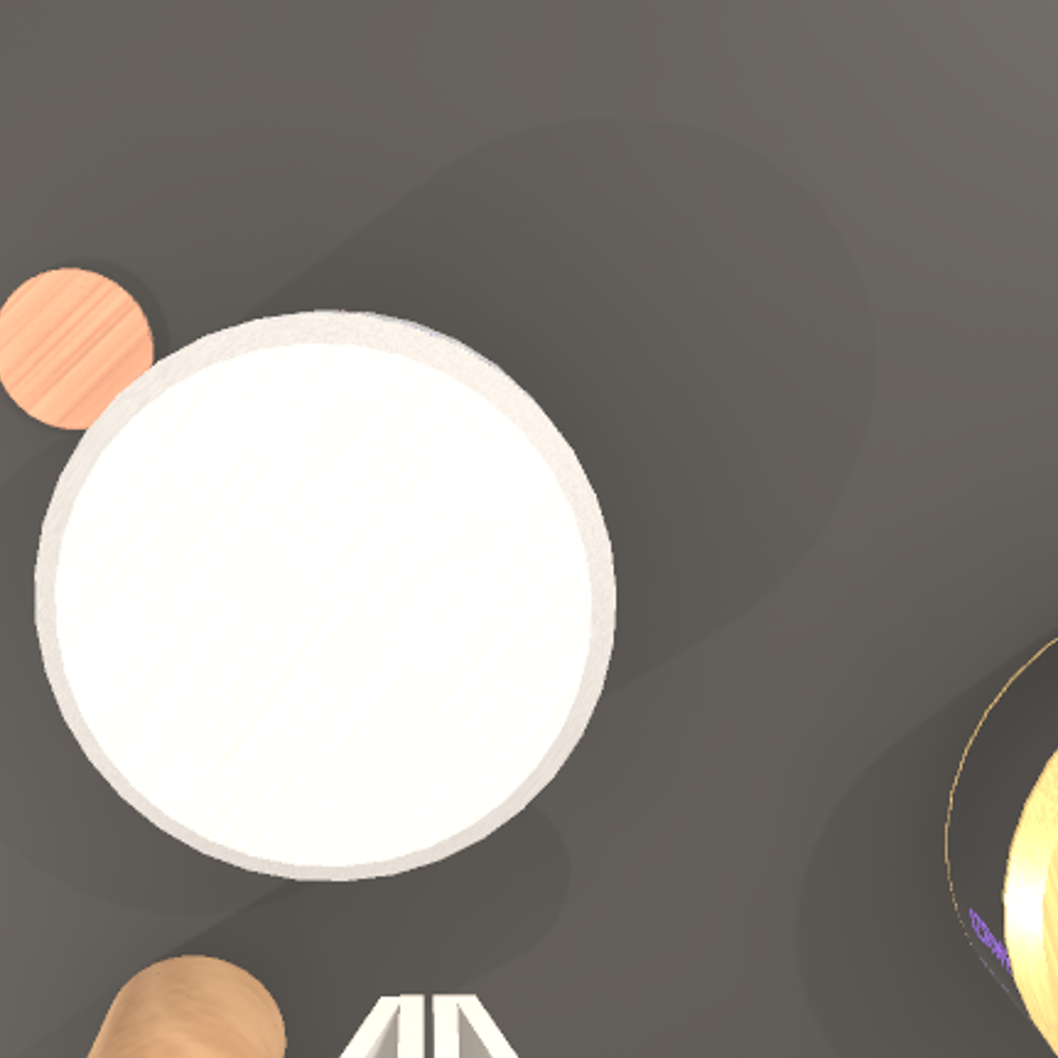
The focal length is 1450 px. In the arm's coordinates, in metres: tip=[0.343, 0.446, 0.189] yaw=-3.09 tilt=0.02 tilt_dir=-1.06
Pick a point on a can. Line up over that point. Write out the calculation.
Can: pixel (325, 595)
Spot straight below the gripper: (434, 652)
Offset right in the image ~ -0.016 m
Offset up in the image ~ 0.009 m
Image right, in the arm's axes = (cos(yaw), sin(yaw)) = (cos(-3.09), sin(-3.09)) = (-0.999, -0.052)
Image up, in the arm's axes = (-sin(yaw), cos(yaw)) = (0.052, -0.999)
Move = offset right * image right + offset up * image up = -0.016 * (-0.999, -0.052) + 0.009 * (0.052, -0.999) = (0.016, -0.008) m
Target = tip + move = (0.343, 0.446) + (0.016, -0.008) = (0.359, 0.438) m
Distance to move = sqrt(0.016**2 + (-0.008)**2) = 0.018 m
Lined up before the move (within 0.02 m)? 0.018 < 0.02, so yes
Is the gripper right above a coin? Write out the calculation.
Coin: pixel (69, 347)
Spot straight below the gripper: (434, 652)
Offset right in the image ~ -0.059 m
Offset up in the image ~ 0.042 m
Image right, in the arm's axes = (cos(yaw), sin(yaw)) = (cos(-3.09), sin(-3.09)) = (-0.999, -0.052)
Image up, in the arm's axes = (-sin(yaw), cos(yaw)) = (0.052, -0.999)
Move = offset right * image right + offset up * image up = -0.059 * (-0.999, -0.052) + 0.042 * (0.052, -0.999) = (0.061, -0.039) m
Target = tip + move = (0.343, 0.446) + (0.061, -0.039) = (0.404, 0.407) m
Distance to move = sqrt(0.061**2 + (-0.039)**2) = 0.072 m
Lined up (within 0.02 m)? 0.072 >= 0.02, so no
